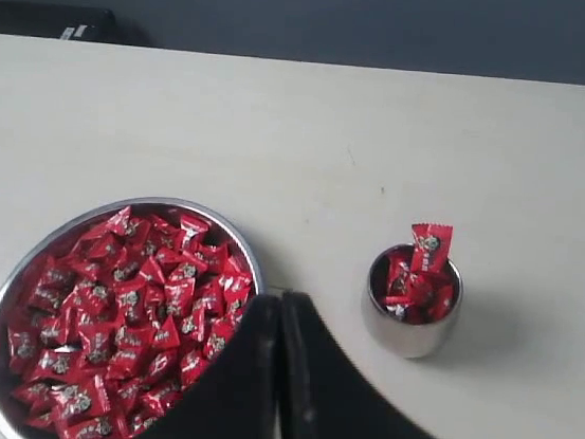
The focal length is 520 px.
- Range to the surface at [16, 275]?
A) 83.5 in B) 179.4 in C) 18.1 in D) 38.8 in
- C)
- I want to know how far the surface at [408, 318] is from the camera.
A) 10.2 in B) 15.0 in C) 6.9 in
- B)
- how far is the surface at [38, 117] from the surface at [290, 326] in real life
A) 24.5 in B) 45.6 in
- A)
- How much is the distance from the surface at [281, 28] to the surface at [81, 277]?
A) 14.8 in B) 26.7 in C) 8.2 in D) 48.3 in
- B)
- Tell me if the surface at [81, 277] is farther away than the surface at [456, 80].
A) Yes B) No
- B)
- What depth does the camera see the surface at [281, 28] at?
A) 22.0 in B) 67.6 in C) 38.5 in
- C)
